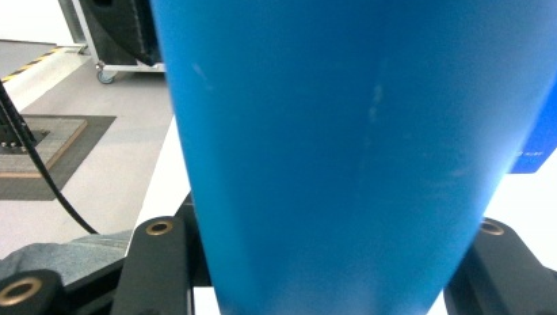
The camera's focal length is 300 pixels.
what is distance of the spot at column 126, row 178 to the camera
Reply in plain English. The depth is 1.196m.
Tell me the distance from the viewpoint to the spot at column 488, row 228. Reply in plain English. I'd estimate 0.076m.
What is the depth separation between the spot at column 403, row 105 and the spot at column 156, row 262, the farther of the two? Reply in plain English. 0.027m behind.
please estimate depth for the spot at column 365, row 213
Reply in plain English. Maybe 0.047m.
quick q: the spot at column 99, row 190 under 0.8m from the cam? No.
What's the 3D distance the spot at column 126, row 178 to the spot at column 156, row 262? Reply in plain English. Roughly 1.279m.
